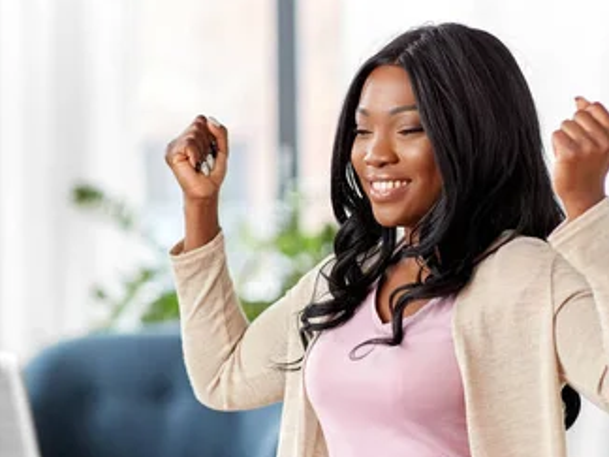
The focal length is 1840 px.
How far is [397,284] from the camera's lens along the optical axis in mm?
2313

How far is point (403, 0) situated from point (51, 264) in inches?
51.7

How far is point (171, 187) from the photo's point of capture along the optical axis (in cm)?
581

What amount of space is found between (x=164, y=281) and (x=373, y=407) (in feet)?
11.0

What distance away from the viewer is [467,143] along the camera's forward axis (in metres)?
2.17

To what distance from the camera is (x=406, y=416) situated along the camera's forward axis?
7.12 feet

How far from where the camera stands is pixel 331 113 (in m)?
5.81

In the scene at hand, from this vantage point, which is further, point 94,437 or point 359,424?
point 94,437

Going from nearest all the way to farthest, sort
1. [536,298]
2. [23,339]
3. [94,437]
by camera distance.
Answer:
[536,298] → [94,437] → [23,339]

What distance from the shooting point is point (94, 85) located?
18.3 feet

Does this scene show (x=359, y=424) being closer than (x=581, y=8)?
Yes

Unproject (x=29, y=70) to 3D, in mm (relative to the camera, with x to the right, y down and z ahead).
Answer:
(-831, -476, 5577)

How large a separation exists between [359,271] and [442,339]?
196mm

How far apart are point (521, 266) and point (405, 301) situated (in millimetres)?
148

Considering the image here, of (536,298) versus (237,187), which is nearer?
(536,298)

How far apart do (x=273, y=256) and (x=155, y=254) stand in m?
0.37

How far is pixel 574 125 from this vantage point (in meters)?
1.77

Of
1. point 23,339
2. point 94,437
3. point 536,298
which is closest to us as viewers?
point 536,298

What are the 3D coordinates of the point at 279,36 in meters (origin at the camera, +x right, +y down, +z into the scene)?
(-0.08, -0.61, 5.85)

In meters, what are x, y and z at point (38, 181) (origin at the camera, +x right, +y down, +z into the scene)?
(-0.80, -0.14, 5.54)

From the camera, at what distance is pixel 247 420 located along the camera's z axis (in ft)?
15.1

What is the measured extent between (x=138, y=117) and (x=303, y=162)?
1.83 feet

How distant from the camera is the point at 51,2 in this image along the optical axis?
5.57m
